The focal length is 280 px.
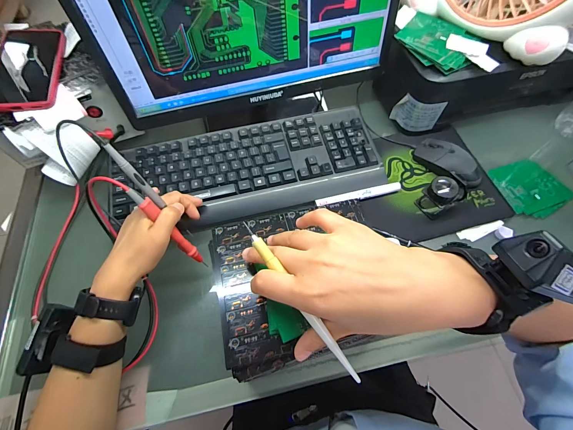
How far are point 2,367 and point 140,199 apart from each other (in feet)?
0.910

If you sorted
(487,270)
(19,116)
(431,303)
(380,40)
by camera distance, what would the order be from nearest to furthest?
(431,303) → (487,270) → (19,116) → (380,40)

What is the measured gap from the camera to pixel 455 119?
536 millimetres

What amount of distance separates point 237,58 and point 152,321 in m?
0.387

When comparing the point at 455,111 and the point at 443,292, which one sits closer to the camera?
the point at 443,292

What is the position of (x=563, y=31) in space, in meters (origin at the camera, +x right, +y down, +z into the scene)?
(0.372, -0.246, 0.380)

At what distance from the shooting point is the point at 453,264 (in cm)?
20.0

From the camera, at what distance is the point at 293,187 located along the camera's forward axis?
17.67 inches

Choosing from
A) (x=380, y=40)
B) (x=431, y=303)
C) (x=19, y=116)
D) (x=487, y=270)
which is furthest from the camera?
(x=380, y=40)

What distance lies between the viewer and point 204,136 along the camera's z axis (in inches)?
18.54

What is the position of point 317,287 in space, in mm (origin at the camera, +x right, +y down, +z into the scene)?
(22, 51, 201)

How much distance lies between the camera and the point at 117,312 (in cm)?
29.8

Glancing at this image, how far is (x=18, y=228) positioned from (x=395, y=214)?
58.2cm

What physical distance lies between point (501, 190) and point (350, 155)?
0.258 m

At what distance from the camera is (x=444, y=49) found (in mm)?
423

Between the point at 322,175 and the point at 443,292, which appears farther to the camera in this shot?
the point at 322,175

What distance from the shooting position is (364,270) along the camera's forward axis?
0.196 meters

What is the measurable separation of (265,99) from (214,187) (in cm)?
17.3

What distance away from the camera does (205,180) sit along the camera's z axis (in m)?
0.441

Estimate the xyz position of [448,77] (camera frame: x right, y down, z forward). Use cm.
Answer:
(24.6, -20.9, 43.0)

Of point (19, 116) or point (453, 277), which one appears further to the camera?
point (19, 116)

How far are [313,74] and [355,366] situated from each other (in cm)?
44.2

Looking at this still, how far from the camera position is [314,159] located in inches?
18.31
